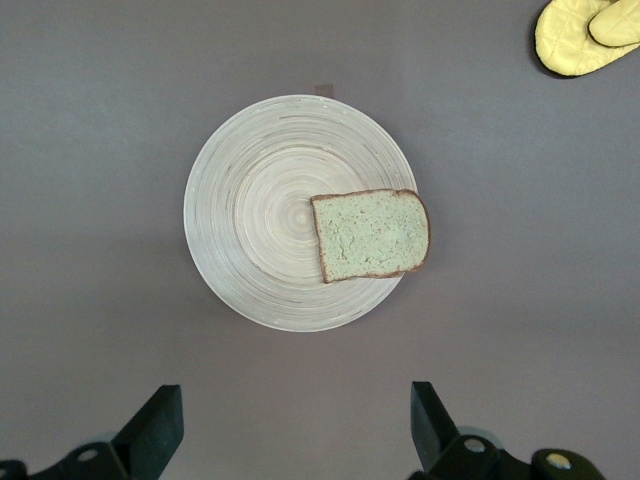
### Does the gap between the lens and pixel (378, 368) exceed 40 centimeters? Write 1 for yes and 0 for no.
1

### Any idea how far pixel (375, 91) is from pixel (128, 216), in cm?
37.9

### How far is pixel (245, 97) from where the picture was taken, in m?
0.511

